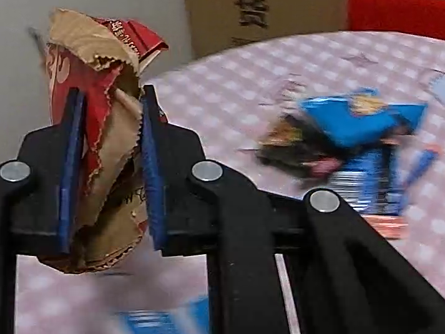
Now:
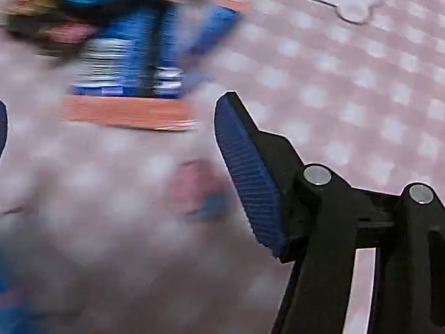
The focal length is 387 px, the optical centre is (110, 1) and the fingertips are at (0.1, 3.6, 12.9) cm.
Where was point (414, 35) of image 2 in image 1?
out of view
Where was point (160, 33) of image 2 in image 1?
[388, 169]
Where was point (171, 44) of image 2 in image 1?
[394, 177]
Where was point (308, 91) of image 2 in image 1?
out of view
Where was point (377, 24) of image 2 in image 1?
out of view
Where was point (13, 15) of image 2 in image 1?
[267, 145]
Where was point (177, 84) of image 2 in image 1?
[397, 206]
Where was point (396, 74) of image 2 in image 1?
out of view
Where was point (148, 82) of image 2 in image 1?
[380, 204]
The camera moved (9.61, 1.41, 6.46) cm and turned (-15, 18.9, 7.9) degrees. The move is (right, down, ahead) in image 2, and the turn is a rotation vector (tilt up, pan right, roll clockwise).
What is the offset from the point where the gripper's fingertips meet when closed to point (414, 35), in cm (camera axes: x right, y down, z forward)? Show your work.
Same point in image 1: out of view, so can't triangulate
Estimated depth ≈ 18.3 cm
Right of the camera ≈ 18.7 cm
Down from the camera ≈ 2.1 cm
Offset = (right, down, depth) - fingertips = (18.7, 2.1, 18.3) - (0.1, 3.6, 12.9) = (18.6, -1.5, 5.4) cm
If I closed now, would that point be between the fingertips? no
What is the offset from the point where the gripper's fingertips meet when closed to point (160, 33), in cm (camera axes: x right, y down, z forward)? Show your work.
Same point in image 1: (388, 169)
Lens distortion: too large to triangulate
Estimated depth ≈ 21.0 cm
Right of the camera = (x - centre x) * depth / focal length = (160 - 110) * 21.0 / 387 = 2.7 cm
Down from the camera = (y - centre y) * depth / focal length = (33 - 1) * 21.0 / 387 = 1.7 cm
Offset = (right, down, depth) - fingertips = (2.7, 1.7, 21.0) - (0.1, 3.6, 12.9) = (2.6, -1.9, 8.1) cm
If I closed now, would that point be between the fingertips? no
